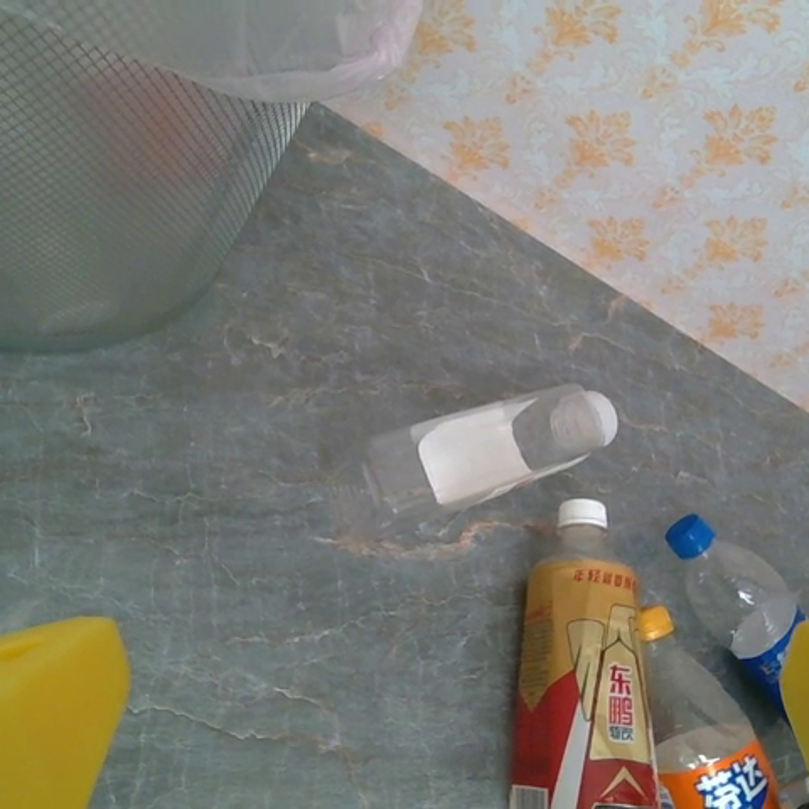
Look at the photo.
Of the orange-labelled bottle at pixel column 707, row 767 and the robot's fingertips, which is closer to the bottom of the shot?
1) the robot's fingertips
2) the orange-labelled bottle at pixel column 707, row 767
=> 2
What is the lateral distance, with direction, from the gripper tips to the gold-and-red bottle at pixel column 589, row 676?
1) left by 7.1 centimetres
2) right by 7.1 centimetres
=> 2
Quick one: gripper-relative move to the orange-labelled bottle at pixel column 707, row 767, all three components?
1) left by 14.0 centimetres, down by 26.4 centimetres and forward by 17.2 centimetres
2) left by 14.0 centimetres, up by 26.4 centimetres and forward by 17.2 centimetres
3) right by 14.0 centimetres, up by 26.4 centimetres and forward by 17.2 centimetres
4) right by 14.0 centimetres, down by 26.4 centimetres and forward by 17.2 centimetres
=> 4
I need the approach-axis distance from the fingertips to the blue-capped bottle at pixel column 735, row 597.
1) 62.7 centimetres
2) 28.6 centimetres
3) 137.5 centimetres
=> 2
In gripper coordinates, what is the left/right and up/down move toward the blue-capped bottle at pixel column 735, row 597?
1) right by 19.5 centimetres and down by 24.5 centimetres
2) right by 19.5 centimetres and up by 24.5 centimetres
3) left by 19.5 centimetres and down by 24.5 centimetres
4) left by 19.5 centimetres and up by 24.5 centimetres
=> 1
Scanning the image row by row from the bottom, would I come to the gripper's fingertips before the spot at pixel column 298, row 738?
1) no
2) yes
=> 1
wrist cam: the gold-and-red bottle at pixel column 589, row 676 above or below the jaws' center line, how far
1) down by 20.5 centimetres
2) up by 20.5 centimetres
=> 1
